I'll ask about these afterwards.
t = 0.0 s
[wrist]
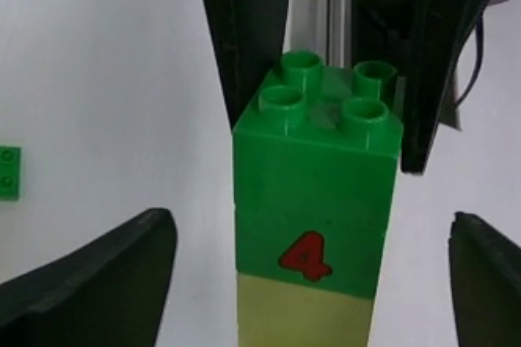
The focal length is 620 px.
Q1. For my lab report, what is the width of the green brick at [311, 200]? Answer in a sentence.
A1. The estimated width of the green brick at [311, 200] is 3.1 cm.

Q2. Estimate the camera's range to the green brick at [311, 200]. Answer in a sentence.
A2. The green brick at [311, 200] appears at a camera distance of 12.3 cm.

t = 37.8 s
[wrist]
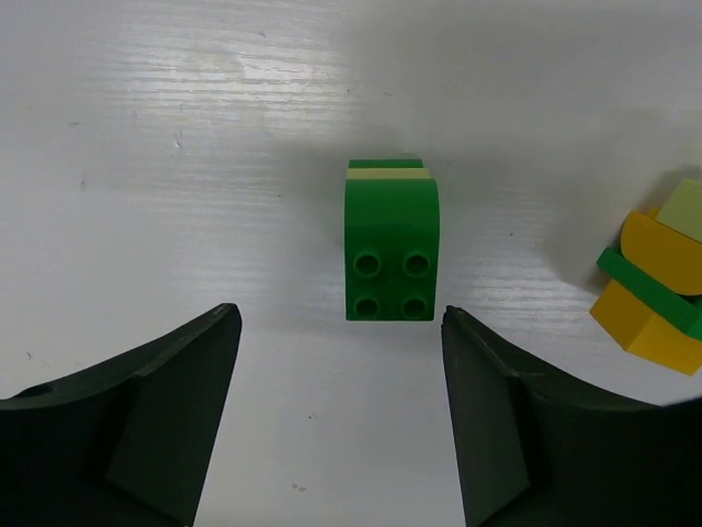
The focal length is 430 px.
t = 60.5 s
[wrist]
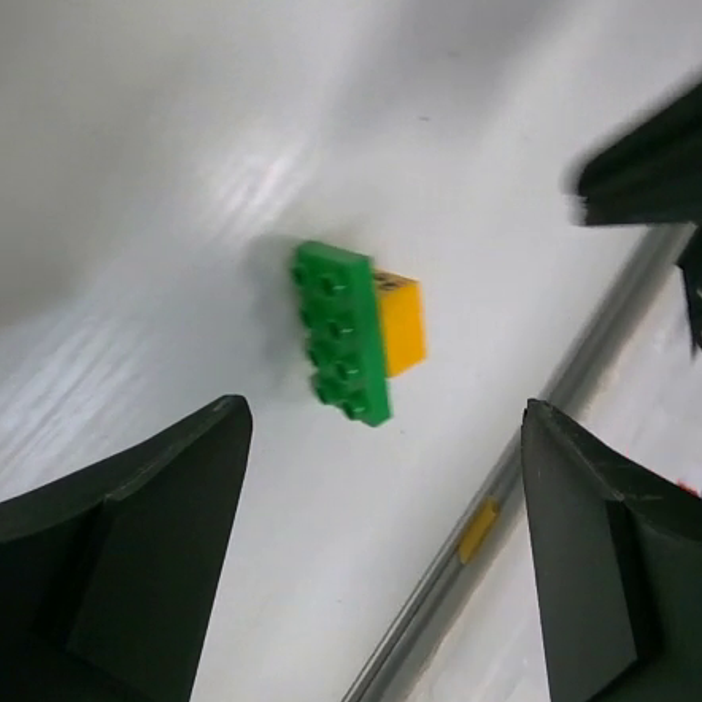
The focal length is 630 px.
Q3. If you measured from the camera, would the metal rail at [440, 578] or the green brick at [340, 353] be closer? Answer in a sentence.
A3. Of the metal rail at [440, 578] and the green brick at [340, 353], the lower depth value goes to the green brick.

